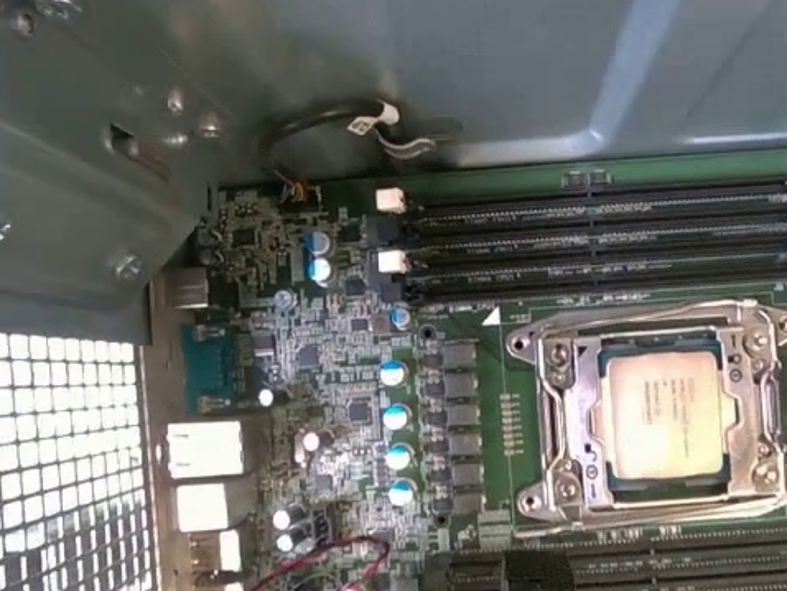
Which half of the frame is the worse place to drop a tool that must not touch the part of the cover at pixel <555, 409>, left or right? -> right
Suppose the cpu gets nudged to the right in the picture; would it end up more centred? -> no
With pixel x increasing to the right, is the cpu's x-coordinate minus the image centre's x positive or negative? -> positive
